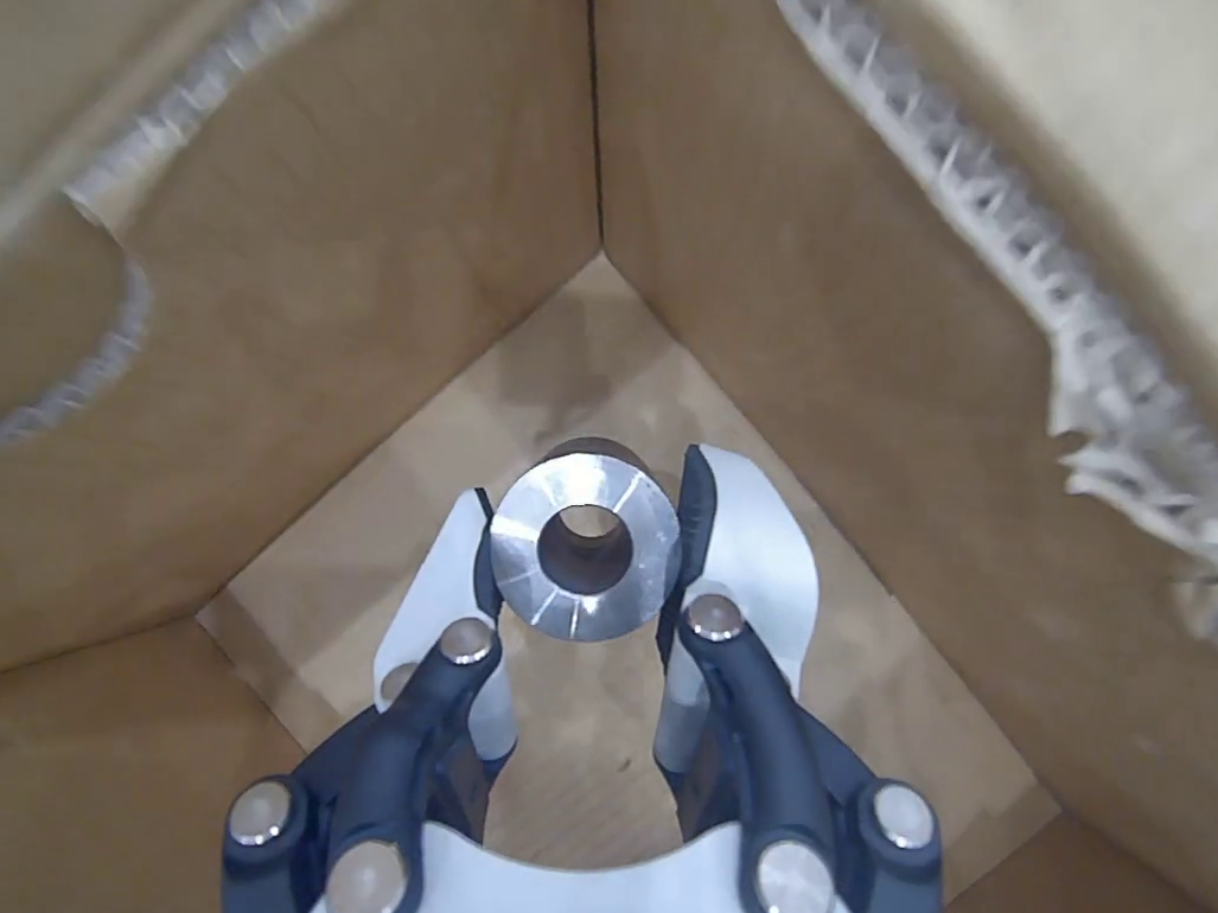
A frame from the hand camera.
Is the width of the small round metal cylinder at (554,557) above 0.015 m?
Yes.
Depth to the small round metal cylinder at (554,557), please. (in meters)
~0.110 m.
